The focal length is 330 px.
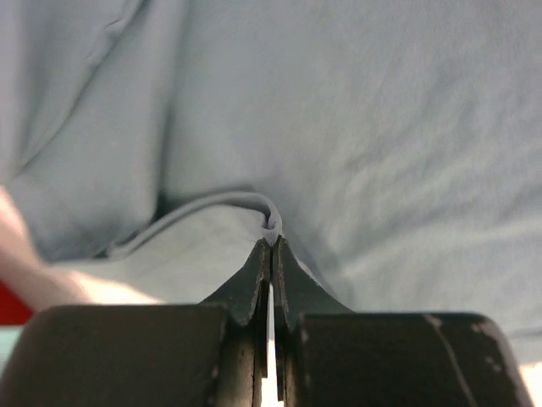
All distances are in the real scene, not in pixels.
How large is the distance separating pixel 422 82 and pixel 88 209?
0.638ft

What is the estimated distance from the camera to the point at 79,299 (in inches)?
9.81

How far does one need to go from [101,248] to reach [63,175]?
50 mm

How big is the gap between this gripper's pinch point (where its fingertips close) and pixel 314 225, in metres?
0.034

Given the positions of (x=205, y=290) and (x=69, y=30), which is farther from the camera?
(x=205, y=290)

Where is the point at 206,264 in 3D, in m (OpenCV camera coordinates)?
(-0.041, 0.035, 0.197)

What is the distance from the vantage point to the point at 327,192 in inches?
6.42

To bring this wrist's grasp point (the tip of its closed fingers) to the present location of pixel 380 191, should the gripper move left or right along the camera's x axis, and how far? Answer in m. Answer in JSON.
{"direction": "right", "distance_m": 0.051}

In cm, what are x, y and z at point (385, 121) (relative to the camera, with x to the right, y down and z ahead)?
(4.7, -3.6, 14.1)

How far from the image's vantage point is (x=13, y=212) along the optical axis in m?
0.219

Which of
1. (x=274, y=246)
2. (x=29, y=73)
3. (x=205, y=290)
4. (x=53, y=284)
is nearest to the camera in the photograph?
(x=274, y=246)

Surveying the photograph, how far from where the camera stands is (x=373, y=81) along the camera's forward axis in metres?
0.135

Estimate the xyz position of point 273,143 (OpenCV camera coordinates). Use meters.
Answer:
(-0.001, -0.029, 0.157)

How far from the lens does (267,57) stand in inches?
5.50

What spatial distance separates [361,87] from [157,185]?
4.51 inches

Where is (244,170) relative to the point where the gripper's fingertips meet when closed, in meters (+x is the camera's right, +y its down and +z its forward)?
(-0.014, -0.036, 0.018)

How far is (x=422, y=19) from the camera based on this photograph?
0.399 feet

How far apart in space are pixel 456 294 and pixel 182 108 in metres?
0.170

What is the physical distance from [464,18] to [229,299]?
0.414ft

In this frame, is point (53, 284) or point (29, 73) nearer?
point (29, 73)

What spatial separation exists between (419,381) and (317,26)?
0.435ft

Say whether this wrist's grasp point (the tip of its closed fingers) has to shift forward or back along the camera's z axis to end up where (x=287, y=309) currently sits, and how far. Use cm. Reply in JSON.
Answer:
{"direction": "back", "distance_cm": 7.5}

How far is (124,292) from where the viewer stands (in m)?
0.230

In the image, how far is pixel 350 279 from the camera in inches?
7.29

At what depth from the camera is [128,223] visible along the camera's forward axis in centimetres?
19.3

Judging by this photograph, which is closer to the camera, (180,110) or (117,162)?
(180,110)

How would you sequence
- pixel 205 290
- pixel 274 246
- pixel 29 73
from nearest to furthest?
pixel 274 246
pixel 29 73
pixel 205 290
